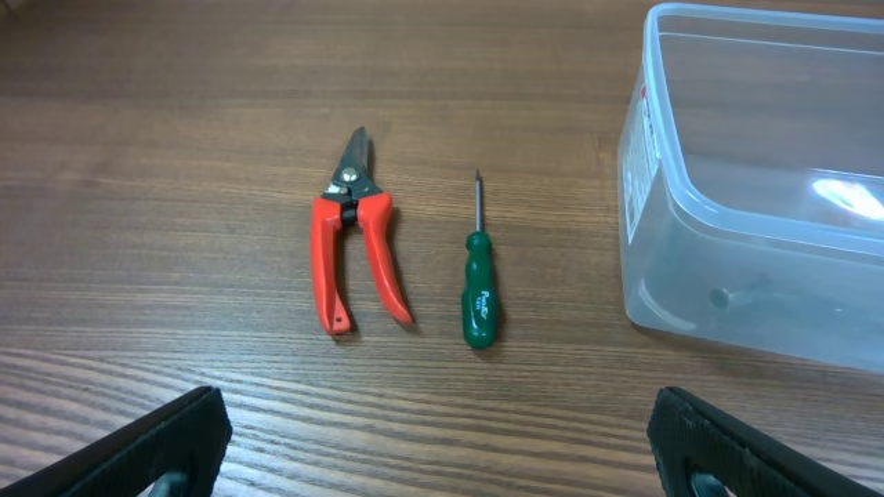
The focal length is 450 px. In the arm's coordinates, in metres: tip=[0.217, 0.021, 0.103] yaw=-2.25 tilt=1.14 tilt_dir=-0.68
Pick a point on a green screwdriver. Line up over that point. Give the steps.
Green screwdriver: at (481, 282)
Spot straight below the gripper: below the image
Error right in the image ~ 0.021 m
Error up in the image ~ 0.104 m
Image right, in the arm's axes = (cos(yaw), sin(yaw)) = (cos(-2.25), sin(-2.25)) = (-0.628, -0.778)
Image up, in the arm's axes = (-sin(yaw), cos(yaw)) = (0.778, -0.628)
Move = error right * image right + error up * image up = 0.021 * (-0.628, -0.778) + 0.104 * (0.778, -0.628) = (0.068, -0.082) m
Goal = tip + move = (0.217, 0.021) + (0.068, -0.082) = (0.285, -0.061) m
Length of the move = sqrt(0.068**2 + (-0.082)**2) = 0.107 m
Lined up before the move (within 0.02 m)? 0.107 >= 0.02, so no
